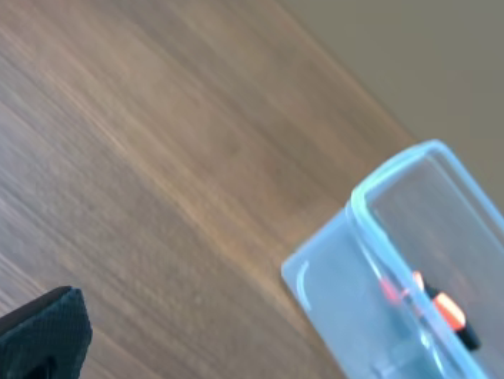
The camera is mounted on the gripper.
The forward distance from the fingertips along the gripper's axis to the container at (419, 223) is 314 millimetres.
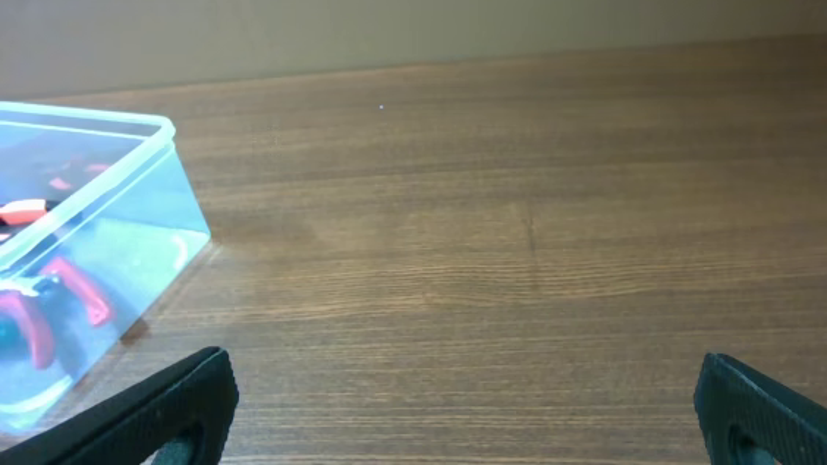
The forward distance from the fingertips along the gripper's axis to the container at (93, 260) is 160 millimetres.
